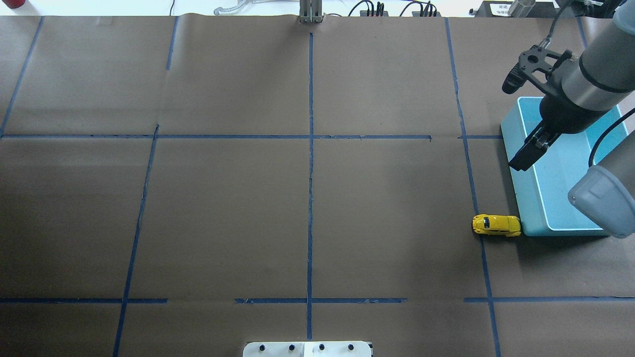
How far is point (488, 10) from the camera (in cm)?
110.2
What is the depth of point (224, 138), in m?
0.897
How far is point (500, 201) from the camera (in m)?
0.841
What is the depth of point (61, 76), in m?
0.953
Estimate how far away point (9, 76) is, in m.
0.943
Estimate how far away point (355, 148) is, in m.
0.888
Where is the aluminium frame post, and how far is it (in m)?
(310, 11), 0.992 m
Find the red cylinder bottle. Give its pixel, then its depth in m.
(12, 4), 1.162 m
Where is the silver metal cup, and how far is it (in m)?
(518, 8), 1.076 m
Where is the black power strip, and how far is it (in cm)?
(380, 11), 112.3 cm
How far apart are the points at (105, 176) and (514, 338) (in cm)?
100.9
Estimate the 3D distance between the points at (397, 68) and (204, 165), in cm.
58.8
